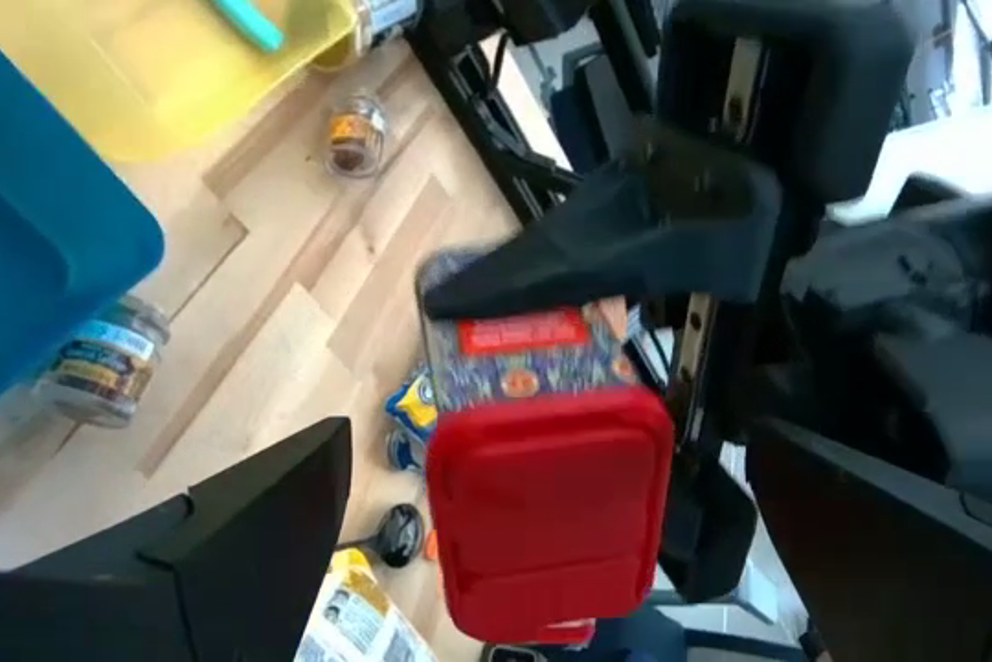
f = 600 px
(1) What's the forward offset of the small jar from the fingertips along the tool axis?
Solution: 146 millimetres
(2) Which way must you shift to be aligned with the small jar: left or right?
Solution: left
